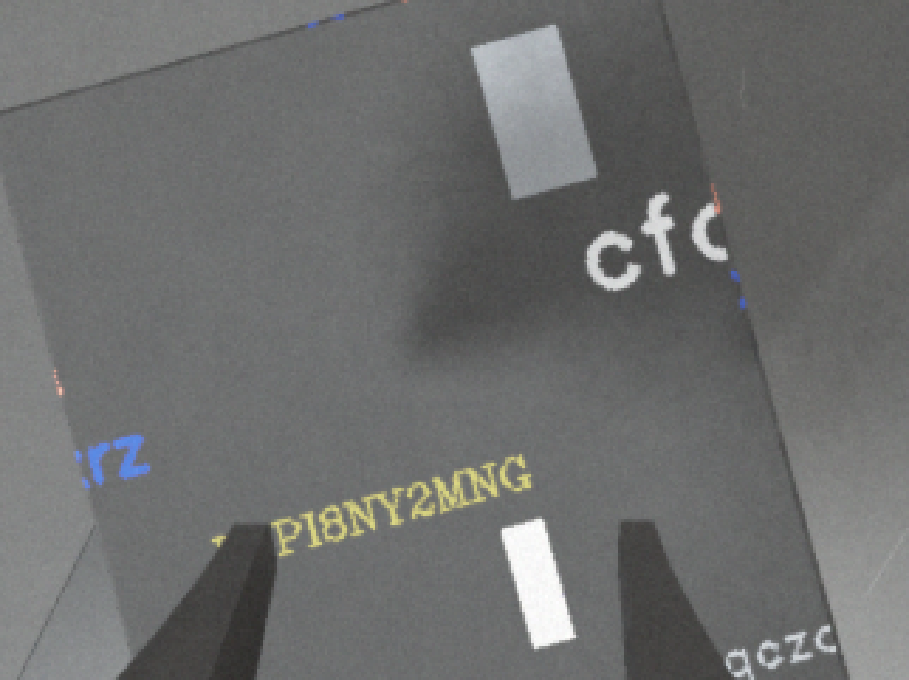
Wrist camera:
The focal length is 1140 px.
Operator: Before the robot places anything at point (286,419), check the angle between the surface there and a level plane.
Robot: 0°
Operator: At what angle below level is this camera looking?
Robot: 84°
